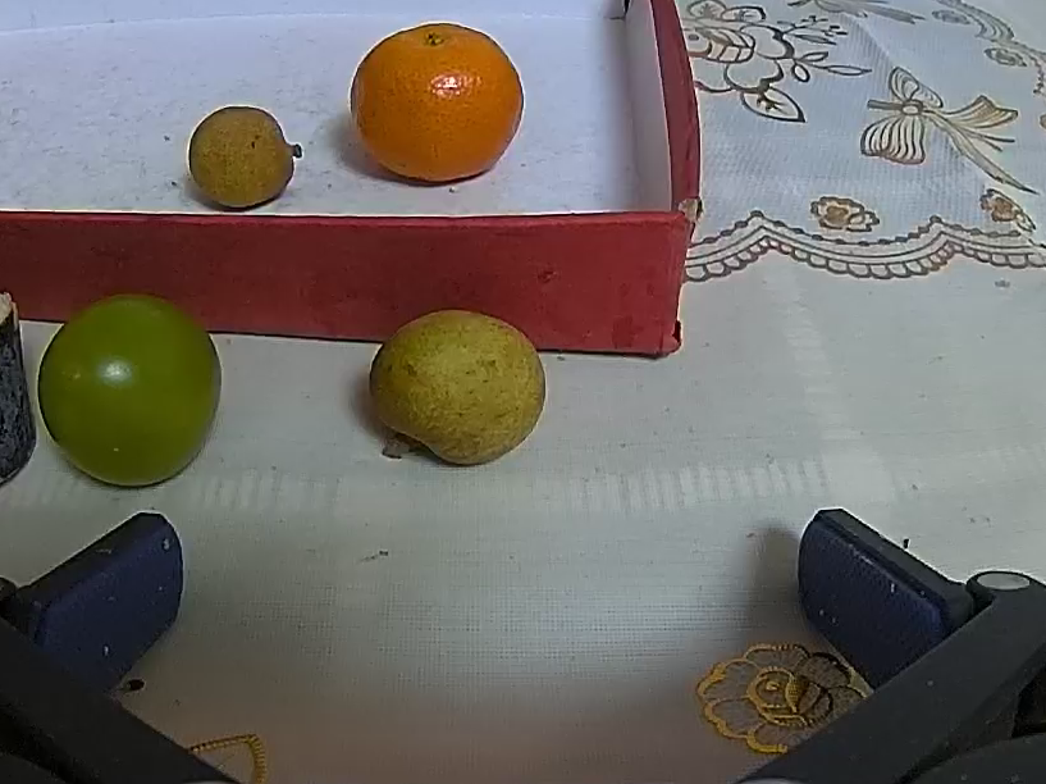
Input: If you removed whichever of the small brown fruit at 242,160 or the yellow-brown fruit at 457,384 is further right in the image, which would remain?
Output: the small brown fruit
Input: From the camera's angle, does the yellow-brown fruit at 457,384 head right if it's pushed at the small brown fruit at 242,160?
Output: no
